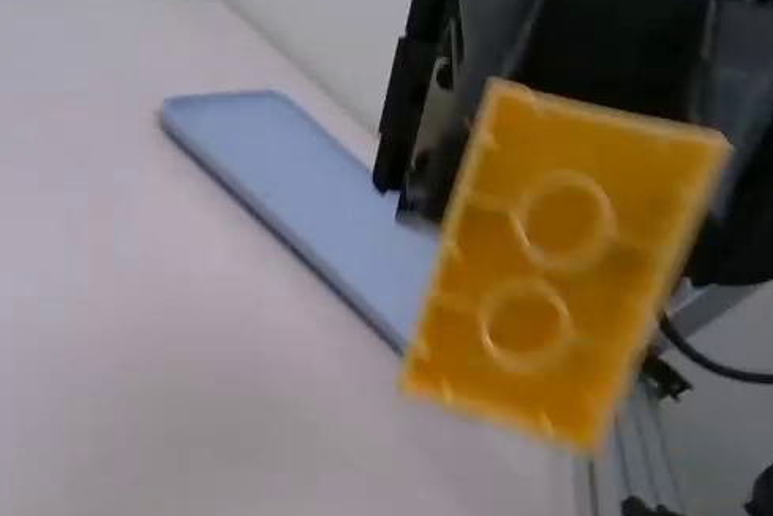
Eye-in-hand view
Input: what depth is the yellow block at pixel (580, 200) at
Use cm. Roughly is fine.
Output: I'd say 9 cm.
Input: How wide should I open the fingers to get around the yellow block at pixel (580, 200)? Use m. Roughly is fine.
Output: My estimate is 0.03 m.
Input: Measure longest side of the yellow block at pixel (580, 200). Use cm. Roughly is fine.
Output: It comes to about 5 cm.
